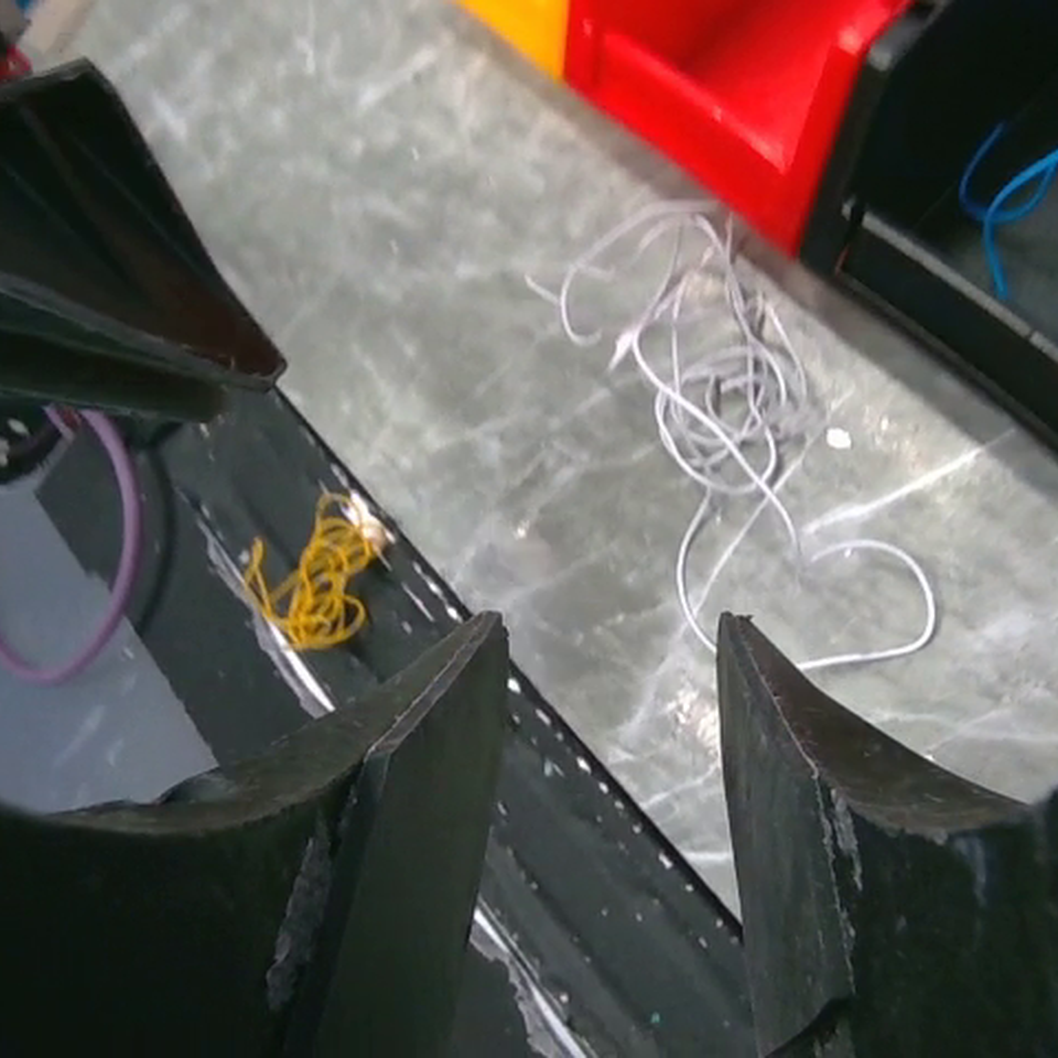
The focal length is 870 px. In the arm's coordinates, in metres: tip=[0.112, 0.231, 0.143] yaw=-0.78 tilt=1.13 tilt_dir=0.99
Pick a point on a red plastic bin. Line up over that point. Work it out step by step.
Red plastic bin: pixel (695, 54)
Spot straight below the gripper: (798, 668)
Error right in the picture ~ -0.031 m
Error up in the picture ~ 0.234 m
Picture right, in the arm's axes = (cos(yaw), sin(yaw)) = (cos(-0.78), sin(-0.78)) = (0.711, -0.703)
Picture up, in the arm's axes = (-sin(yaw), cos(yaw)) = (0.703, 0.711)
Move = error right * picture right + error up * picture up = -0.031 * (0.711, -0.703) + 0.234 * (0.703, 0.711) = (0.142, 0.188) m
New position = tip + move = (0.112, 0.231) + (0.142, 0.188) = (0.254, 0.419) m
Length of the move = sqrt(0.142**2 + 0.188**2) = 0.236 m
Lined up before moving (within 0.02 m)? 0.236 >= 0.02, so no
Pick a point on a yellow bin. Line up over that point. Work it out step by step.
Yellow bin: pixel (523, 31)
Spot straight below the gripper: (798, 668)
Error right in the picture ~ -0.086 m
Error up in the picture ~ 0.235 m
Picture right, in the arm's axes = (cos(yaw), sin(yaw)) = (cos(-0.78), sin(-0.78)) = (0.711, -0.703)
Picture up, in the arm's axes = (-sin(yaw), cos(yaw)) = (0.703, 0.711)
Move = error right * picture right + error up * picture up = -0.086 * (0.711, -0.703) + 0.235 * (0.703, 0.711) = (0.104, 0.228) m
New position = tip + move = (0.112, 0.231) + (0.104, 0.228) = (0.216, 0.459) m
Length of the move = sqrt(0.104**2 + 0.228**2) = 0.251 m
Lined up before moving (within 0.02 m)? 0.251 >= 0.02, so no
